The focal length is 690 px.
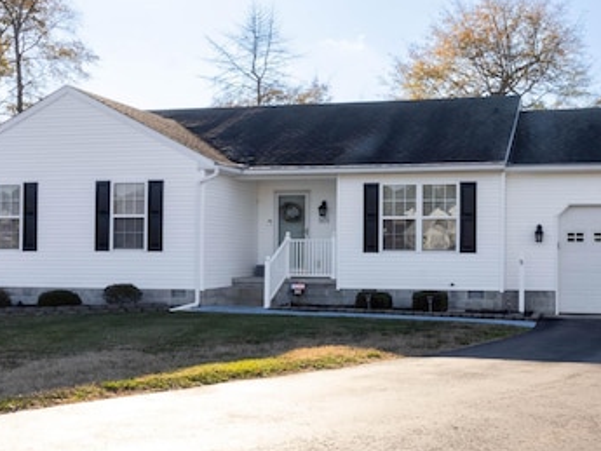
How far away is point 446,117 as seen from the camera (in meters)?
17.9

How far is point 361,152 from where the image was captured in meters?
16.6

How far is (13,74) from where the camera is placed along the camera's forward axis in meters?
34.1

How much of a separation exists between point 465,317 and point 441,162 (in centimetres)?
351

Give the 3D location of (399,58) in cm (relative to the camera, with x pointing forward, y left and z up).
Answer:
(3362, -485, 813)

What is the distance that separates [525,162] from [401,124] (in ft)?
12.9

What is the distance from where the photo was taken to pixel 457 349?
10633 mm

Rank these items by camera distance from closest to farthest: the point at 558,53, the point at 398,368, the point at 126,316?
1. the point at 398,368
2. the point at 126,316
3. the point at 558,53

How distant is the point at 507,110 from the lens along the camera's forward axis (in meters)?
17.5

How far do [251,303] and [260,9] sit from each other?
70.2 ft

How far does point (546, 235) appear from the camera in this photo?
49.3 feet

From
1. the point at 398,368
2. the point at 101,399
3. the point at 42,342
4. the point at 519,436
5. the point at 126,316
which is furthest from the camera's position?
the point at 126,316

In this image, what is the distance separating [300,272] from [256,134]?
14.4ft

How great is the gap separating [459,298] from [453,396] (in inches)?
329

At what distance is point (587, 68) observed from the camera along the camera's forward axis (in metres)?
30.3

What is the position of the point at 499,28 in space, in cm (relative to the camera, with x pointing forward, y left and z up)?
(3149, -919, 914)

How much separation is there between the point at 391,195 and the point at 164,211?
16.9ft

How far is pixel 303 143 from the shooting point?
1788 centimetres

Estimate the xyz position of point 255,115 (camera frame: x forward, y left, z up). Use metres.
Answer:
(20.63, 1.26, 3.18)

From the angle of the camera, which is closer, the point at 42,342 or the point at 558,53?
the point at 42,342

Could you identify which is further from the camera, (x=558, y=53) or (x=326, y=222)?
(x=558, y=53)

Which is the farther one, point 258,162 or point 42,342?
point 258,162

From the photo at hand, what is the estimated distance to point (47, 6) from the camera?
1314 inches
